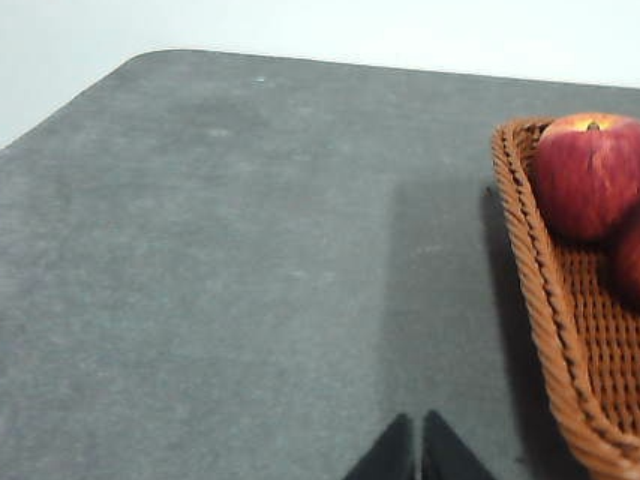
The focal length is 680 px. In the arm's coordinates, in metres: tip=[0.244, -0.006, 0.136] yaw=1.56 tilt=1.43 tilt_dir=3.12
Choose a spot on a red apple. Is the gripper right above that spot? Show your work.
Red apple: pixel (594, 173)
Going straight down, the gripper lands: below the picture
Offset right in the picture ~ 0.096 m
Offset up in the picture ~ 0.247 m
Picture right, in the arm's axes = (cos(yaw), sin(yaw)) = (cos(1.56), sin(1.56)) = (0.011, 1.000)
Picture up, in the arm's axes = (-sin(yaw), cos(yaw)) = (-1.000, 0.011)
Move = offset right * picture right + offset up * picture up = 0.096 * (0.011, 1.000) + 0.247 * (-1.000, 0.011) = (-0.246, 0.099) m
New position = tip + move = (0.244, -0.006) + (-0.246, 0.099) = (-0.002, 0.093) m
Distance to move = sqrt((-0.246)**2 + 0.099**2) = 0.265 m
Lined up (within 0.02 m)? 0.265 >= 0.02, so no
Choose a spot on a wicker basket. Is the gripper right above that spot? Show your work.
Wicker basket: pixel (633, 473)
Going straight down, the gripper lands: below the picture
Offset right in the picture ~ 0.064 m
Offset up in the picture ~ 0.050 m
Picture right, in the arm's axes = (cos(yaw), sin(yaw)) = (cos(1.56), sin(1.56)) = (0.011, 1.000)
Picture up, in the arm's axes = (-sin(yaw), cos(yaw)) = (-1.000, 0.011)
Move = offset right * picture right + offset up * picture up = 0.064 * (0.011, 1.000) + 0.050 * (-1.000, 0.011) = (-0.049, 0.065) m
New position = tip + move = (0.244, -0.006) + (-0.049, 0.065) = (0.195, 0.059) m
Distance to move = sqrt((-0.049)**2 + 0.065**2) = 0.081 m
Lined up (within 0.02 m)? 0.081 >= 0.02, so no
